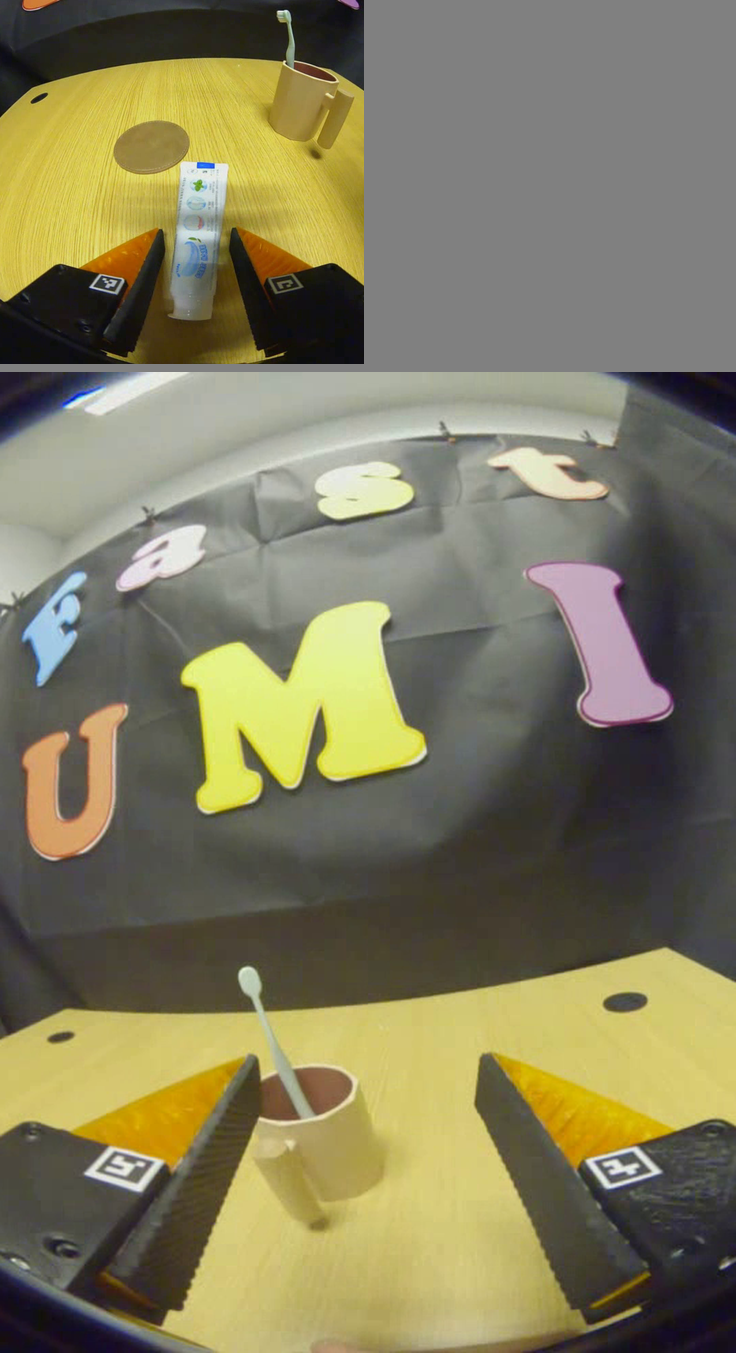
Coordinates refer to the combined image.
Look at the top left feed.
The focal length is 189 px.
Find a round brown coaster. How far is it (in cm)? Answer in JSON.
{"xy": [151, 147], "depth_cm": 22.4}
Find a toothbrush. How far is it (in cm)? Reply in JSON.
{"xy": [291, 54], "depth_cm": 17.7}
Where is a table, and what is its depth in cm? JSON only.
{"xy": [59, 200], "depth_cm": 16.5}
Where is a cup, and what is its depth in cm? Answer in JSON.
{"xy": [300, 108], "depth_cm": 19.2}
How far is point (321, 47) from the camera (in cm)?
43.4
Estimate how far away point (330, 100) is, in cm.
16.5
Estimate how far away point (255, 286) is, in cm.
7.2
